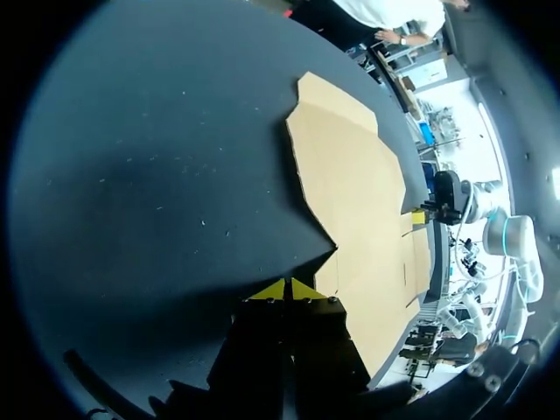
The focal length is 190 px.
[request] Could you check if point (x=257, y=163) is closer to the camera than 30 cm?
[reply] yes
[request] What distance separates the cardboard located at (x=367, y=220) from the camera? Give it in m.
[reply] 0.193 m
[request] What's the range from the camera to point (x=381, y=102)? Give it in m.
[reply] 0.362 m
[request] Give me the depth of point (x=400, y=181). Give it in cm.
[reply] 28.3 cm
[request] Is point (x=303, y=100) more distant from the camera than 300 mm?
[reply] no
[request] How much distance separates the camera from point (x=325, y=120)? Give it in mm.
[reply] 173 mm
